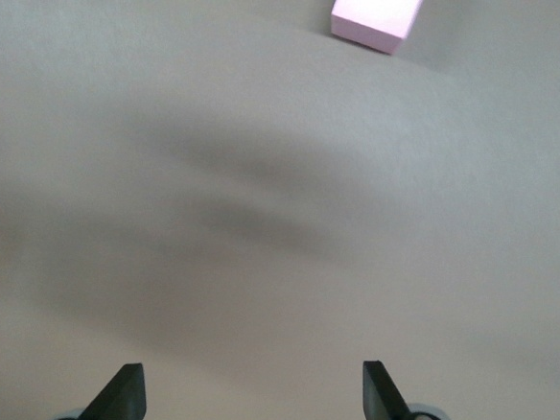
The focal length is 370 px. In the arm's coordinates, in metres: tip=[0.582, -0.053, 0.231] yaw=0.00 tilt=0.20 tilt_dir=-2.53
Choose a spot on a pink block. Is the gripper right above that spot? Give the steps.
Pink block: pixel (378, 24)
Going straight down, the gripper lands at: (302, 238)
Gap right in the image ~ 0.063 m
Gap up in the image ~ 0.183 m
Image right, in the arm's axes = (cos(yaw), sin(yaw)) = (cos(0.00), sin(0.00)) = (1.000, 0.000)
Image up, in the arm's axes = (-sin(yaw), cos(yaw)) = (0.000, 1.000)
Move = gap right * image right + gap up * image up = 0.063 * (1.000, 0.000) + 0.183 * (0.000, 1.000) = (0.063, 0.183) m
Goal = tip + move = (0.582, -0.053) + (0.063, 0.183) = (0.645, 0.130) m
Distance to move = sqrt(0.063**2 + 0.183**2) = 0.194 m
Lined up (within 0.02 m)? 0.194 >= 0.02, so no
